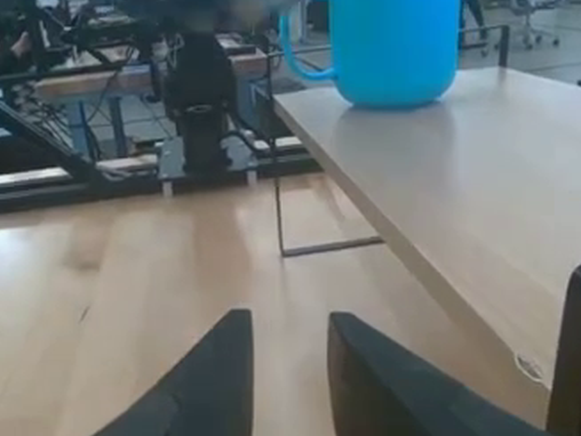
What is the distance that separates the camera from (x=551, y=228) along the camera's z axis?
0.697ft

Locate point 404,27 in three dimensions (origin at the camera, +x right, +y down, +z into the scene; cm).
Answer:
(7.1, -12.1, 38.3)

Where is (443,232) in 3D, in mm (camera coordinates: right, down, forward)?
(55, 6, 217)

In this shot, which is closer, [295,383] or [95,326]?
[295,383]

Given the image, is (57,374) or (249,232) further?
(249,232)

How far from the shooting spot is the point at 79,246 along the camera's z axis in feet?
1.988

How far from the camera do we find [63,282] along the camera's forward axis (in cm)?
52.7

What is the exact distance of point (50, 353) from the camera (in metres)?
0.414

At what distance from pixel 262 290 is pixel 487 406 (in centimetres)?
41.9

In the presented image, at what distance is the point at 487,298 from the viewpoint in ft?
0.566

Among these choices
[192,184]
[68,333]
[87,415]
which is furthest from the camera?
[192,184]

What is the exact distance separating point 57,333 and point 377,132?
289 millimetres

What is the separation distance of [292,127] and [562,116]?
0.168 m

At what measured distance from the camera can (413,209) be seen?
0.240 m

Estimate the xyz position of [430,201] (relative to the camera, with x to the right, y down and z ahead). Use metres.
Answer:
(0.057, -0.006, 0.244)

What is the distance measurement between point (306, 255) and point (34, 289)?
0.255 metres

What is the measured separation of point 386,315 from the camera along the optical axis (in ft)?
1.432

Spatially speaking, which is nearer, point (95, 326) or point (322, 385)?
point (322, 385)

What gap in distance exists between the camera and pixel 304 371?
0.379m

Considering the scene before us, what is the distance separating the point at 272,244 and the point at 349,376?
48.8 cm

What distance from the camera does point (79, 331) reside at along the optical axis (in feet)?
1.442

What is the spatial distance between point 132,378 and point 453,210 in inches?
9.87

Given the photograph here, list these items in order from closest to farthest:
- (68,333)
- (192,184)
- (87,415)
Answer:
1. (87,415)
2. (68,333)
3. (192,184)
